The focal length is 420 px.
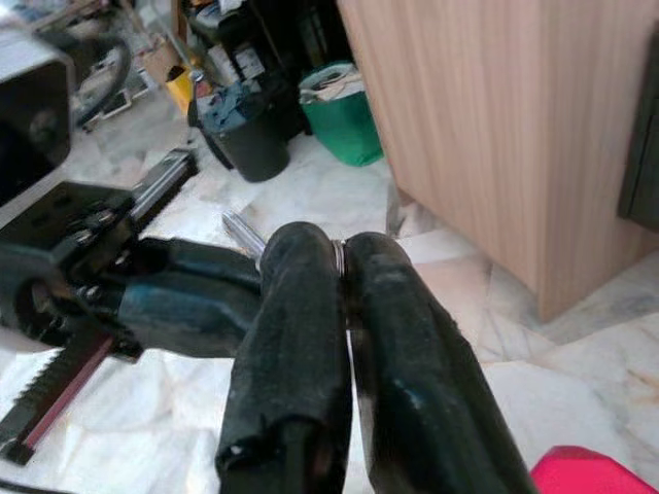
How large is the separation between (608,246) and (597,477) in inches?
22.45

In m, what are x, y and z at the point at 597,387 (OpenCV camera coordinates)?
(0.522, 0.281, 0.793)

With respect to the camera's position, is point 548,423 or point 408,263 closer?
point 408,263

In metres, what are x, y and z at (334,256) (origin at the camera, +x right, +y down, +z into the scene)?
(0.001, 0.003, 0.082)

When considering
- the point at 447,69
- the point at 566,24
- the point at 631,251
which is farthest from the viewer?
the point at 631,251

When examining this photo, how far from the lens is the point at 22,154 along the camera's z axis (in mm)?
122

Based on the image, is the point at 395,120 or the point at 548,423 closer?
the point at 548,423

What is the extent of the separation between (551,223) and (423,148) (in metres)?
0.377

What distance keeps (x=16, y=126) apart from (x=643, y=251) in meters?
1.022

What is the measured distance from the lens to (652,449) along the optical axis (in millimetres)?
703

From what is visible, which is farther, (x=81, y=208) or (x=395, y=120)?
(x=395, y=120)

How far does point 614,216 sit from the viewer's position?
73.9cm

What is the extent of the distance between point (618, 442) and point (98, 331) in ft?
2.930

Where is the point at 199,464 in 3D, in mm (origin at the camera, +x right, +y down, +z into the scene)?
(-293, 508, 941)

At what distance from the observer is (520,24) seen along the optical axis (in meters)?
0.515

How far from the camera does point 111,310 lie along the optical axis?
0.130m

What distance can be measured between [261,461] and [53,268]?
0.096 meters

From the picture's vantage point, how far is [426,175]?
3.477ft

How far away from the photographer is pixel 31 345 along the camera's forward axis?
137mm

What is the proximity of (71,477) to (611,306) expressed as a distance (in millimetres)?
1342

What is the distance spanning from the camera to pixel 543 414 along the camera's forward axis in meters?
0.796

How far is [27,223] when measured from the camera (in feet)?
0.422

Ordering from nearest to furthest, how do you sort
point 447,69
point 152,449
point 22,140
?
point 22,140, point 447,69, point 152,449
